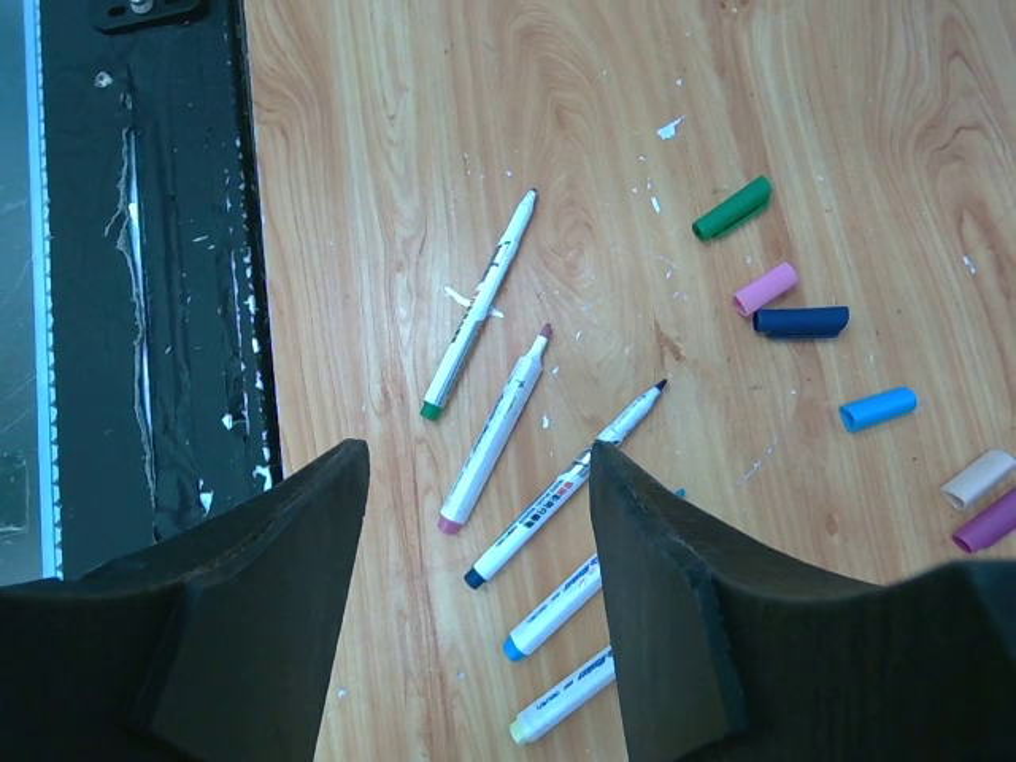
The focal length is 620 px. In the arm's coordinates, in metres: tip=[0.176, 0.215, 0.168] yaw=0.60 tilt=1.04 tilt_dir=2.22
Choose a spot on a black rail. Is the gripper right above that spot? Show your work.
Black rail: at (145, 286)
Spot straight below the gripper: (515, 471)
Offset right in the image ~ -0.207 m
Offset up in the image ~ 0.099 m
Image right, in the arm's axes = (cos(yaw), sin(yaw)) = (cos(0.60), sin(0.60)) = (0.825, 0.565)
Image up, in the arm's axes = (-sin(yaw), cos(yaw)) = (-0.565, 0.825)
Move = offset right * image right + offset up * image up = -0.207 * (0.825, 0.565) + 0.099 * (-0.565, 0.825) = (-0.227, -0.035) m
Target = tip + move = (0.176, 0.215) + (-0.227, -0.035) = (-0.051, 0.180) m
Length of the move = sqrt((-0.227)**2 + (-0.035)**2) = 0.230 m
Lined up (within 0.02 m)? 0.230 >= 0.02, so no
